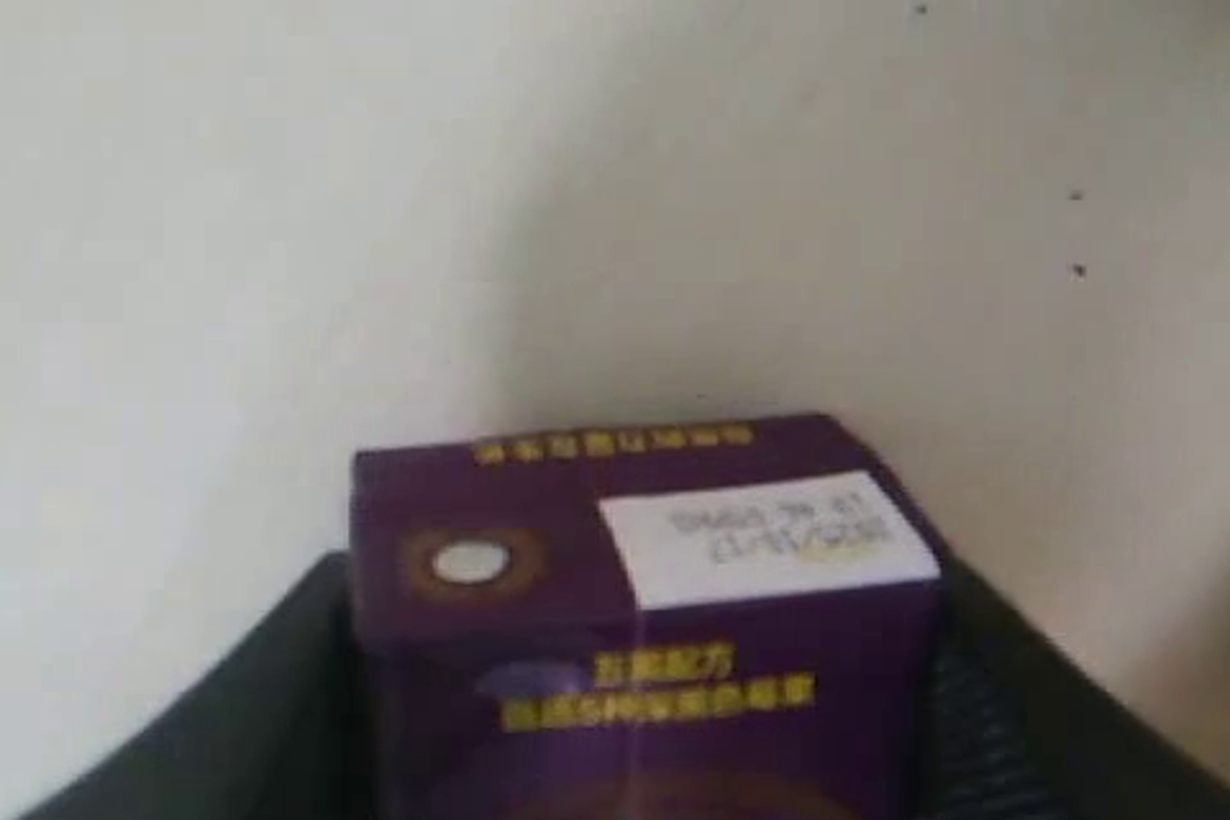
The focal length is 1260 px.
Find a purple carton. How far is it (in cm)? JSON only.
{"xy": [647, 639], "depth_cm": 9.8}
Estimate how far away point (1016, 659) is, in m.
0.10
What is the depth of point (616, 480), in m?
0.12
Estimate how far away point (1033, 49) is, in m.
0.12
